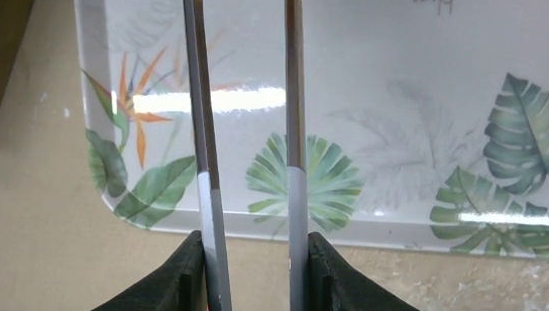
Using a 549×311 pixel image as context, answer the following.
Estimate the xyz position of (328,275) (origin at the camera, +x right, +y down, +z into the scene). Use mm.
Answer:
(13, 28, 102)

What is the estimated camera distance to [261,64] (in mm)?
268

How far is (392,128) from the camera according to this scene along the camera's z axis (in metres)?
0.253

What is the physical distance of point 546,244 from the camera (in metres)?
0.231

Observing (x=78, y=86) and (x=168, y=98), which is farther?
(x=78, y=86)

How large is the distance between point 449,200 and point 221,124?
0.472 ft

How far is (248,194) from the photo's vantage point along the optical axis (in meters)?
0.280

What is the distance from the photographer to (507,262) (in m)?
0.252

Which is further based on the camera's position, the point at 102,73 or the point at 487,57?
the point at 102,73

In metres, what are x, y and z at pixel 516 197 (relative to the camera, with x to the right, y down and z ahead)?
(0.133, 0.023, 0.241)

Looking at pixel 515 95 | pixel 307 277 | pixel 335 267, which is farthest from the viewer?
pixel 515 95

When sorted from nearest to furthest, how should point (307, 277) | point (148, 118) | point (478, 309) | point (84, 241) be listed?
point (307, 277)
point (478, 309)
point (148, 118)
point (84, 241)

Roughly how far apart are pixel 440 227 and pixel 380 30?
0.116 m

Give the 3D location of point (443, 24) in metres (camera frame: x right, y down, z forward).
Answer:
(0.090, -0.069, 0.240)

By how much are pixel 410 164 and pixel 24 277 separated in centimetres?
30.8

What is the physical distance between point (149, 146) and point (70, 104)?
71mm

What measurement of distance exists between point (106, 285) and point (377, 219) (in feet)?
0.682

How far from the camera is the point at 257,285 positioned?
291 millimetres

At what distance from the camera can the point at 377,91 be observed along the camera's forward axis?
252 millimetres

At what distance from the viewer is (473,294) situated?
258mm

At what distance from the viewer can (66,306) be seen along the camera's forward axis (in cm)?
33.3

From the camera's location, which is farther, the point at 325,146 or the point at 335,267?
the point at 325,146
